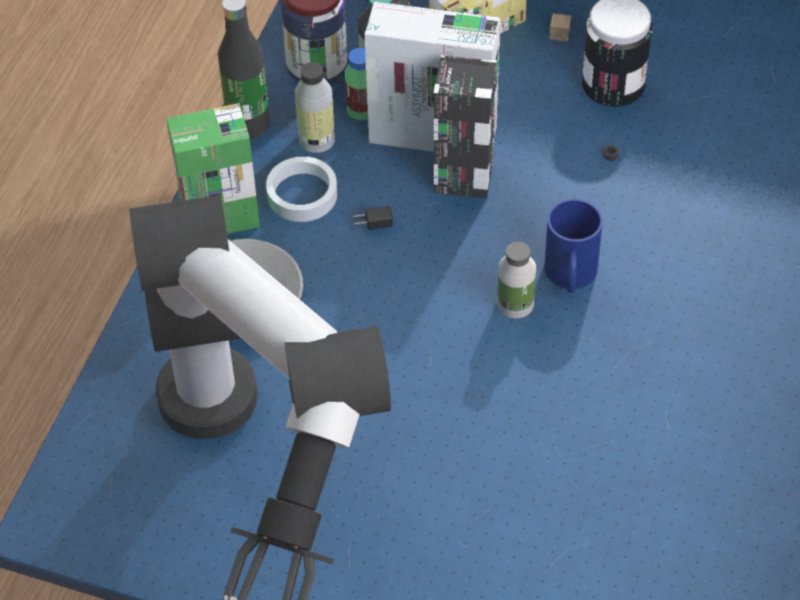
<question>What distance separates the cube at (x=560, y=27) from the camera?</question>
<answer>277 cm</answer>
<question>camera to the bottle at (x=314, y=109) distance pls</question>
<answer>260 cm</answer>
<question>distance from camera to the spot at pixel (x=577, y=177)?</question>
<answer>264 cm</answer>
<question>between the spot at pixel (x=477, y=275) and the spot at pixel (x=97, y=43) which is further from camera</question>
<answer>the spot at pixel (x=97, y=43)</answer>
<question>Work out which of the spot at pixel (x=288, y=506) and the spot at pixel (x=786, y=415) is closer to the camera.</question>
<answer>the spot at pixel (x=288, y=506)</answer>
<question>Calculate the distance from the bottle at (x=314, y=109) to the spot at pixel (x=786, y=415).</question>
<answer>74 cm</answer>
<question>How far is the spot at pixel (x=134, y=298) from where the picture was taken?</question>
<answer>253 cm</answer>
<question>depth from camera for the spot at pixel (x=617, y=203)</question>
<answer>261 cm</answer>
